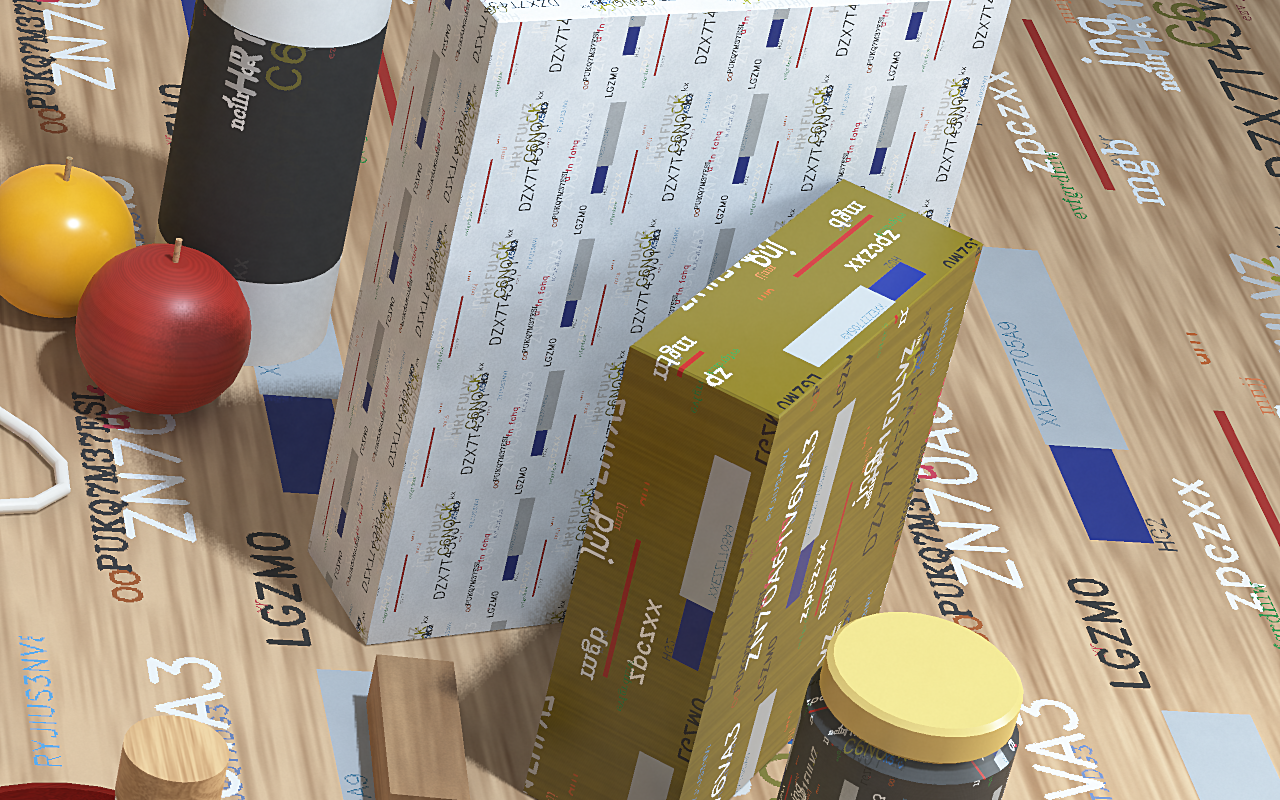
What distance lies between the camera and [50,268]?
6.202ft

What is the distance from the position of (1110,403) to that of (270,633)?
43.5 cm

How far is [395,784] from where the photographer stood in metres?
1.681

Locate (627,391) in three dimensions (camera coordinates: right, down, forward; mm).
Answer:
(-4, -3, 1631)

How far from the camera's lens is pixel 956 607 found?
6.181 ft

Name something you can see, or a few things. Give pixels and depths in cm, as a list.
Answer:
- box [750, 500]: 162.4 cm

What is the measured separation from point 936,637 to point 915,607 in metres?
0.254

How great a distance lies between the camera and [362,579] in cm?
178.1

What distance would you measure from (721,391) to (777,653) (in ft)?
0.484

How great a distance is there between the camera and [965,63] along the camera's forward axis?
1.742 m

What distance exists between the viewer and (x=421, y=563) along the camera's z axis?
177.1 cm

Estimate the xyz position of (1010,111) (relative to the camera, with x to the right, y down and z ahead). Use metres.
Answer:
(0.174, -0.136, 2.237)

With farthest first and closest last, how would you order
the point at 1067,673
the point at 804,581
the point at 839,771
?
the point at 1067,673, the point at 804,581, the point at 839,771

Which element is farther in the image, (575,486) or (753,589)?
(575,486)

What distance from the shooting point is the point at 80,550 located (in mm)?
1798

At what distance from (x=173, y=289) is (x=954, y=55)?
0.327 meters

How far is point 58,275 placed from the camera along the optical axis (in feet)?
6.208

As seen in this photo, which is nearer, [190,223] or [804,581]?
[804,581]
